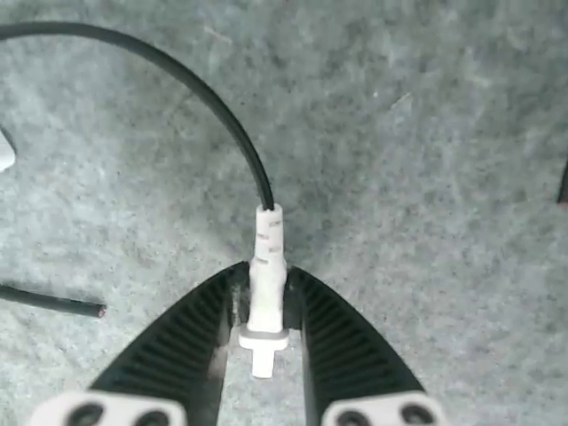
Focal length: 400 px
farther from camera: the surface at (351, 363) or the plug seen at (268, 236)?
the plug seen at (268, 236)
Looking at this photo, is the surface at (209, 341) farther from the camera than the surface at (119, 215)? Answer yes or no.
no
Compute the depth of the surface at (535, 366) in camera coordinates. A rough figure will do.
approximately 5 in
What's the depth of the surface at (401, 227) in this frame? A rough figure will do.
approximately 5 in
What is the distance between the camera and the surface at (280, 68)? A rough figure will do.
approximately 4 in
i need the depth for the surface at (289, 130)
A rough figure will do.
approximately 4 in
